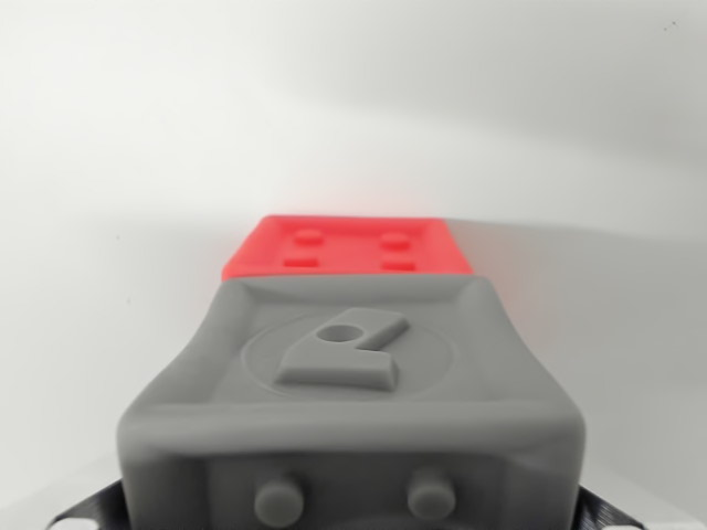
How much distance lies between the surface at <74, 436> and the surface at <136, 188>, point to point? (in mm) Number only. -> 87
In this picture, how far from the camera is the surface at <74, 436>? (in mm) Number only. -> 186
I'd like to know the distance between the surface at <519, 472> and the surface at <320, 184>. (in mm) Number only. -> 109
Could you estimate how far the surface at <136, 188> is from the camera? (in mm) Number only. -> 163
How far is the surface at <57, 127> located from the surface at <102, 254>? (in mm) Number only. -> 38
